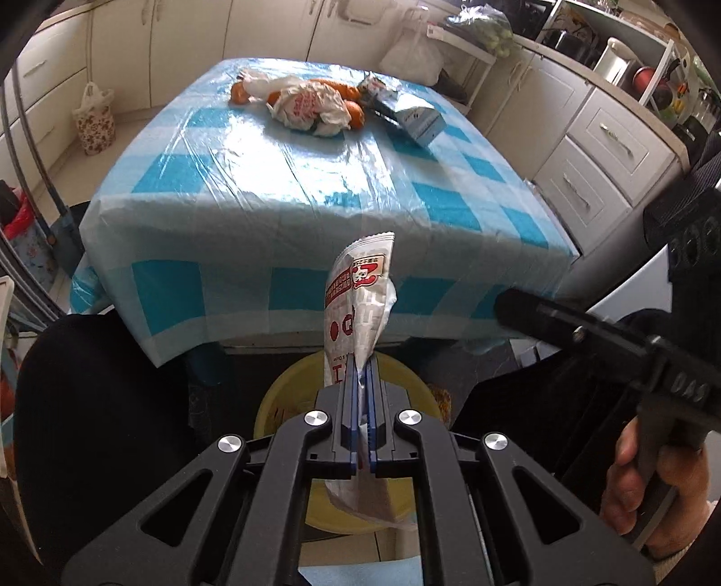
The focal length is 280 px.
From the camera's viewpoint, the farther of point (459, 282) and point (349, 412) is point (459, 282).
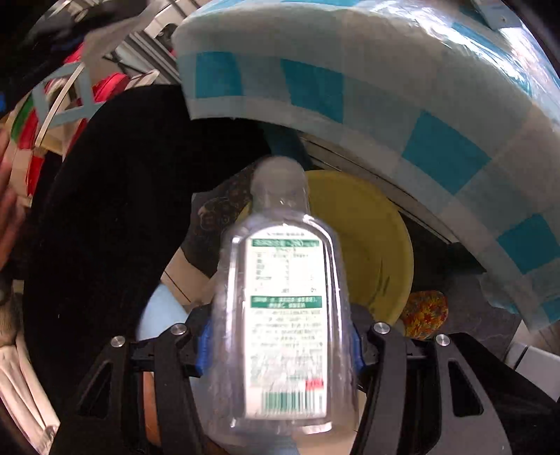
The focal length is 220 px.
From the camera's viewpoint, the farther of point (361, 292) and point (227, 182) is point (227, 182).
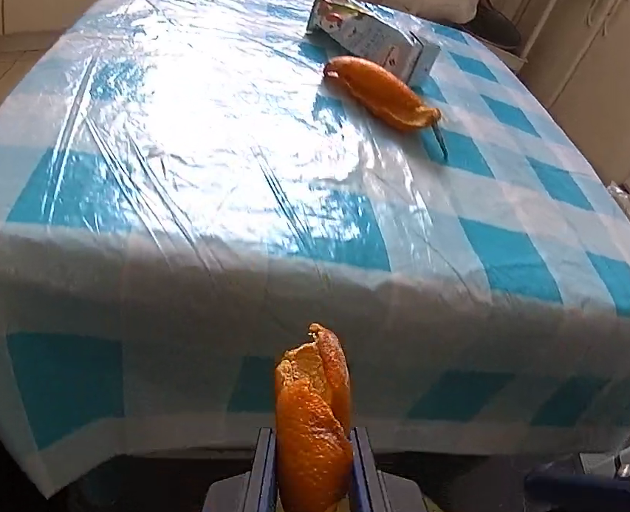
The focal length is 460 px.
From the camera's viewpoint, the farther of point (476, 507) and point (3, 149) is point (476, 507).
